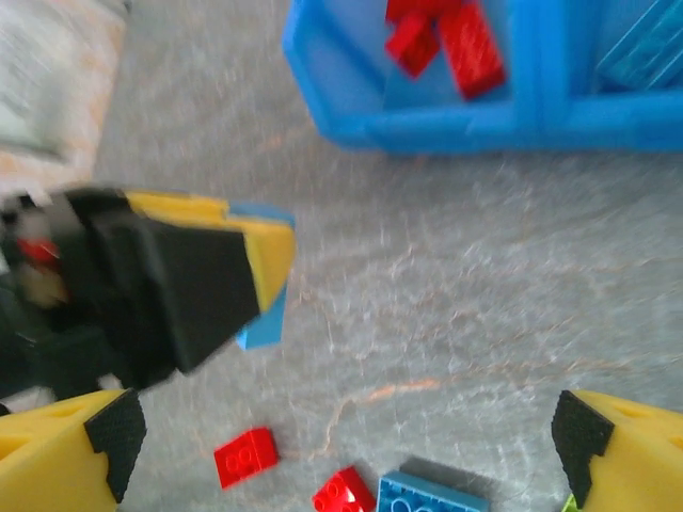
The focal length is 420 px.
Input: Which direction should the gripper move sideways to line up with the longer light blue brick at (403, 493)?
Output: Right
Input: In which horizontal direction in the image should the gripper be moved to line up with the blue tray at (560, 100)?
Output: Right
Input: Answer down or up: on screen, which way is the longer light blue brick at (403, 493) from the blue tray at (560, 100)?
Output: Down
